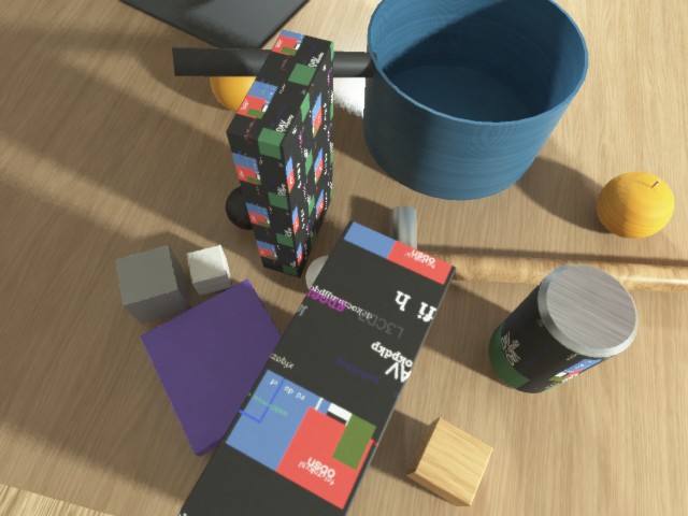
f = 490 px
What is the distance between the camera and the pot at pixel (450, 77), in centimetres? Tell me briefly.
Close to 57.4 cm.
For this image, is the camera closer to the block at pixel (153, 284) or not, when compared with the surface at (300, 502)?
no
Please compare the surface at (289, 231) and the surface at (493, 183) and say which is nearer to the camera. Answer in a sentence.
The surface at (289, 231) is the nearer one.
Find the distance between the surface at (186, 413) and the camera. [centimetres] Tell me briefly.
Close to 38.1 cm.
Quick one: depth of the surface at (462, 141), in centimetres? Tell me briefly.
Roughly 41.9 cm.
